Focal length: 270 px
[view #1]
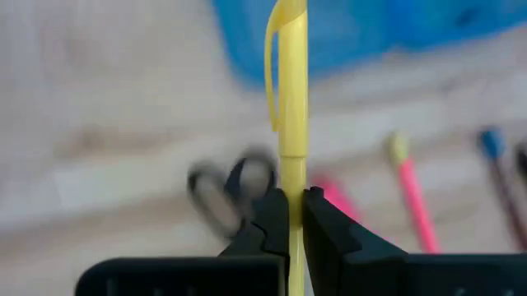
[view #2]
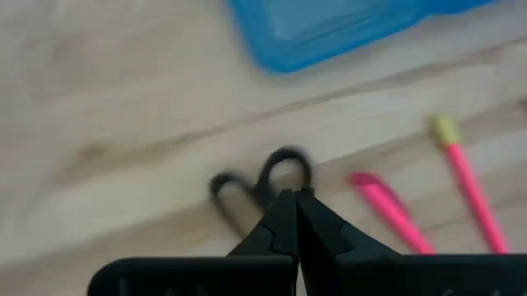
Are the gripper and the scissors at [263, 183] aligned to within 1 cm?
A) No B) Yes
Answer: A
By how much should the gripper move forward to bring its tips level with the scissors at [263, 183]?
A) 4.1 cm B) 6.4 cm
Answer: B
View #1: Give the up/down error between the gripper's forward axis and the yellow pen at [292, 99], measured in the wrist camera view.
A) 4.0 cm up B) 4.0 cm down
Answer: A
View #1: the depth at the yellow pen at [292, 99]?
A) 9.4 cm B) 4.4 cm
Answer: A
